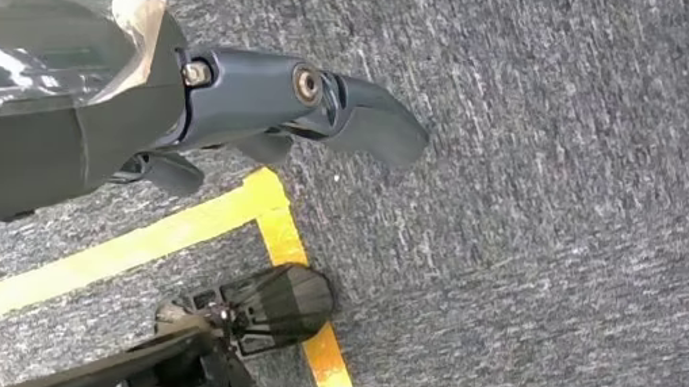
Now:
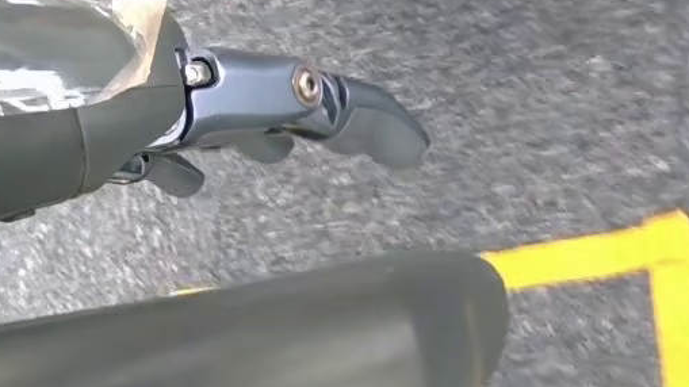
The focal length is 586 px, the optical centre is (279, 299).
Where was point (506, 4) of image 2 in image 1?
out of view
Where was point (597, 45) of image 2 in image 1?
out of view
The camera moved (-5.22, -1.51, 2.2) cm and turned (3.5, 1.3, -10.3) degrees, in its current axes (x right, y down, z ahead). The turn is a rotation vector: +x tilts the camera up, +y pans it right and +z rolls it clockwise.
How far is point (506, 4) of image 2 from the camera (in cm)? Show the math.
In image 1: out of view, so can't triangulate
Depth by eye ~ 20.1 cm
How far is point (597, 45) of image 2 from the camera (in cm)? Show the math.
In image 1: out of view, so can't triangulate
Depth by eye ~ 19.6 cm
